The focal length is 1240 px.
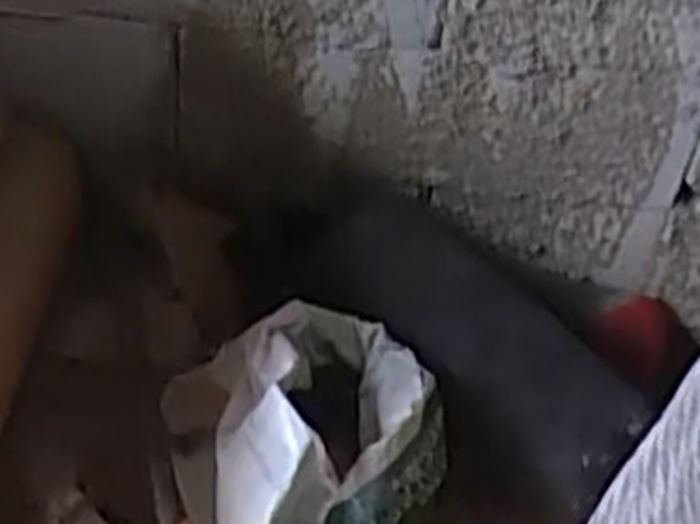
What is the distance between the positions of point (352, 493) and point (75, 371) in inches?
14.21

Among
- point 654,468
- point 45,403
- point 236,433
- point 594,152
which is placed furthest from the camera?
point 594,152

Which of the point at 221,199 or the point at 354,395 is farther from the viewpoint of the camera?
the point at 221,199

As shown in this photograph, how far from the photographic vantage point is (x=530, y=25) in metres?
1.328

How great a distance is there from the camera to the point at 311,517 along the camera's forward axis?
1.144 m

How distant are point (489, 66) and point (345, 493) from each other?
503 mm

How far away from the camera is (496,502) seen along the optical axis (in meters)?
1.357

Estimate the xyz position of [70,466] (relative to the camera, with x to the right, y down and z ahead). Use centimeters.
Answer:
(-29.7, 21.8, 130.3)

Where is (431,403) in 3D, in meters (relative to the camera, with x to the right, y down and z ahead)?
(0.083, 0.144, 1.269)

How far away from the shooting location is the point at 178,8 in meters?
1.331

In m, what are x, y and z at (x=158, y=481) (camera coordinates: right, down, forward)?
(-0.208, 0.238, 1.332)

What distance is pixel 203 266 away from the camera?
145.0cm

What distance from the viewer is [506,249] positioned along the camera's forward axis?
60.94 inches

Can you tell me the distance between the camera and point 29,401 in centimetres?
130.3

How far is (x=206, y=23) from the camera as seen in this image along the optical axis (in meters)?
1.348

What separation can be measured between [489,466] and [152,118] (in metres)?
0.547

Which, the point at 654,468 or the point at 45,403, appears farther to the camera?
the point at 45,403

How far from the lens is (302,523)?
1140 mm

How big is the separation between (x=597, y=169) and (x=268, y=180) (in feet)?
1.267

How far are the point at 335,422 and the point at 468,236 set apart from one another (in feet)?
1.046

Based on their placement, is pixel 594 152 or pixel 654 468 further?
pixel 594 152

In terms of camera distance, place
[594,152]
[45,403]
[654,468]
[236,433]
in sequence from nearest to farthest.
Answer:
[654,468] → [236,433] → [45,403] → [594,152]

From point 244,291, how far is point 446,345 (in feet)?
0.839
